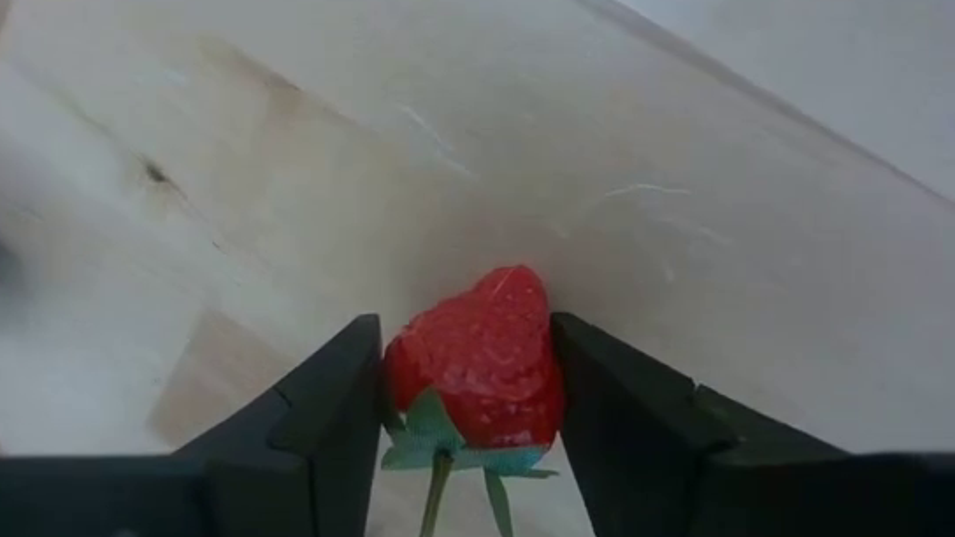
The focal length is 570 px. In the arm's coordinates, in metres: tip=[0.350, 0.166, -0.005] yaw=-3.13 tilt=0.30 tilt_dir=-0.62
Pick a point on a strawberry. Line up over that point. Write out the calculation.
Strawberry: pixel (476, 360)
Where the gripper would land: (466, 333)
Offset right in the picture ≈ 0.005 m
Offset up in the picture ≈ 0.003 m
Picture right, in the arm's axes = (cos(yaw), sin(yaw)) = (cos(-3.13), sin(-3.13)) = (-1.000, -0.012)
Picture up, in the arm's axes = (-sin(yaw), cos(yaw)) = (0.012, -1.000)
Move = offset right × picture right + offset up × picture up = 0.005 × (-1.000, -0.012) + 0.003 × (0.012, -1.000) = (-0.005, -0.003) m
New position = tip + move = (0.350, 0.166) + (-0.005, -0.003) = (0.345, 0.163) m
Length of the move = √((-0.005)² + (-0.003)²) = 0.006 m
Already lined up (within 0.02 m)? 0.006 < 0.02, so yes
